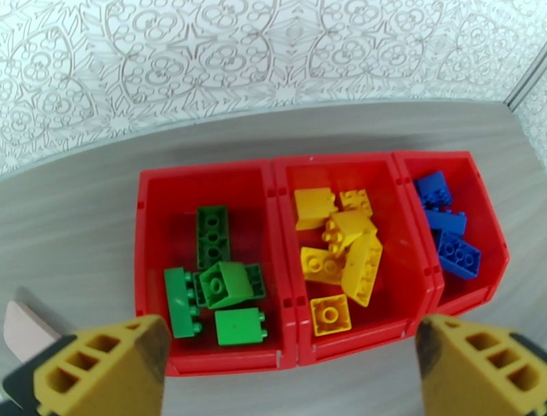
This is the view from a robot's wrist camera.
| nearest pick (point (x=461, y=251), point (x=180, y=75)) | Point (x=461, y=251) |
| depth reading for point (x=135, y=15) | 212 mm |
| point (x=352, y=360) depth value | 249 mm |
